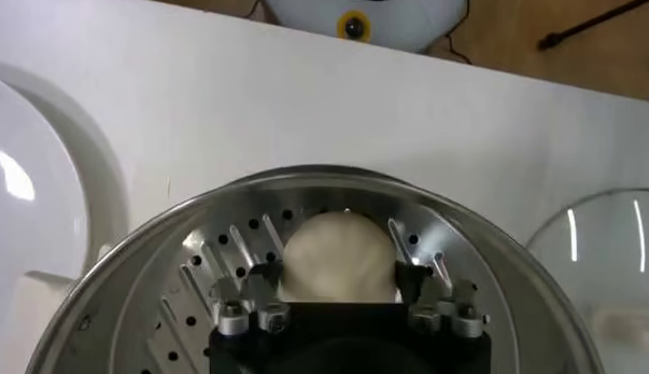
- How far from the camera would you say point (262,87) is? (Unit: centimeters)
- 36.9cm.
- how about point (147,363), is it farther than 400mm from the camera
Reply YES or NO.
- NO.
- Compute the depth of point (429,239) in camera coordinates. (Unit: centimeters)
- 24.1cm.
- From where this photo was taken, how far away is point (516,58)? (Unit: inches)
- 43.3in.
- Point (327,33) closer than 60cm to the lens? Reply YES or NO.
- NO.
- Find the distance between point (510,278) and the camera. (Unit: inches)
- 9.0in.
